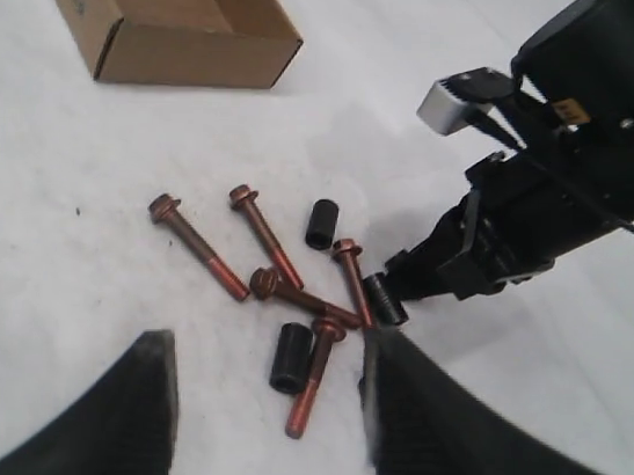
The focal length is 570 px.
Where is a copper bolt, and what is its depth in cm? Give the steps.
Location: (164, 210)
Opposite edges: (155, 200), (246, 286)
Size in the image = √((246 - 155)² + (286 - 200)²) = 125 px
True size ≈ 6.9 cm
Depth = focal length · true size / size in the image = 570 · 6.9 / 125 = 31.5 cm
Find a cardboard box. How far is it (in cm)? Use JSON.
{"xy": [172, 38], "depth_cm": 35.6}
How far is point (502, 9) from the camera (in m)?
0.760
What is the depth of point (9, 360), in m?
0.239
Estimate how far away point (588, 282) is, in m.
0.520
